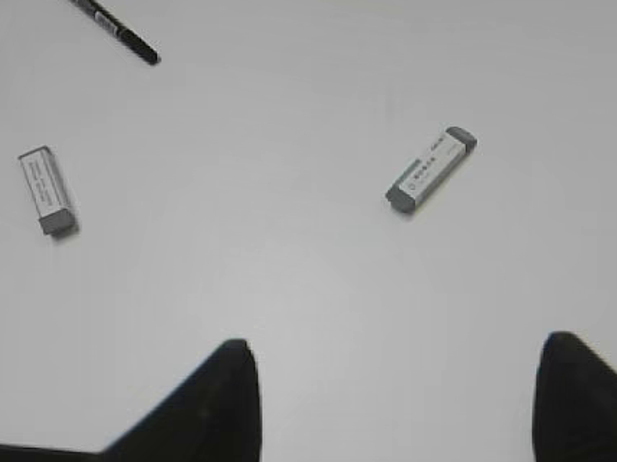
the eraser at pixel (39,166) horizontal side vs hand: Left.
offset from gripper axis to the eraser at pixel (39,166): Left by 19 cm / down by 5 cm.
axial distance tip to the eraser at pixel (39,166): 28 cm.
